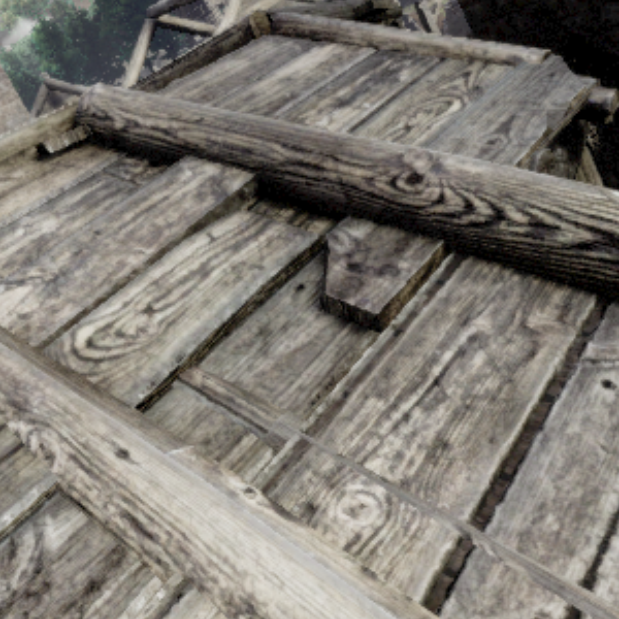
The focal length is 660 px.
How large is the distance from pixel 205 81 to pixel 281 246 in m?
2.59

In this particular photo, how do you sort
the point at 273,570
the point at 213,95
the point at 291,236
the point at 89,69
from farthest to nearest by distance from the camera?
the point at 89,69 → the point at 213,95 → the point at 291,236 → the point at 273,570

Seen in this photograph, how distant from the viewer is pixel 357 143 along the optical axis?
3.73 meters

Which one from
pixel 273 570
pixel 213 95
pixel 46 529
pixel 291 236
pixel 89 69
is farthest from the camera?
pixel 89 69

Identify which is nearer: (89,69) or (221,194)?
(221,194)

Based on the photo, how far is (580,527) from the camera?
238 centimetres

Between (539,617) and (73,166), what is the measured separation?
363 centimetres

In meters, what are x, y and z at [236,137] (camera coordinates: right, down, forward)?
(-0.46, -1.07, 3.97)

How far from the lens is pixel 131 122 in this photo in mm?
4342

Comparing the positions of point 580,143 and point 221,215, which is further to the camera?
point 580,143

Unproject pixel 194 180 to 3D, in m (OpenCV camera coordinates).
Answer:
(-0.70, -0.79, 3.90)

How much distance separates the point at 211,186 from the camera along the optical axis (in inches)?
151

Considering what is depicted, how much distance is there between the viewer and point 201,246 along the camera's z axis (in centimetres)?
345

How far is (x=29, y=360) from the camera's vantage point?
2.78 m

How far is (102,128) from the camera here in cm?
447

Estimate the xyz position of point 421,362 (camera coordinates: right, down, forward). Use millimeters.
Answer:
(431, 192, 2905)

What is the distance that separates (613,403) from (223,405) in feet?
4.73

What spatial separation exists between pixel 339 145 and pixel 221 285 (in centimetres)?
113

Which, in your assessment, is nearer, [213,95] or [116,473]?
[116,473]

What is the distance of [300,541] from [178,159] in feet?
8.95

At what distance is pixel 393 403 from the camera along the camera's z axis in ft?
9.00

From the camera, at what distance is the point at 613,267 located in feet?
10.2

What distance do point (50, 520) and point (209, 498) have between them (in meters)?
0.60
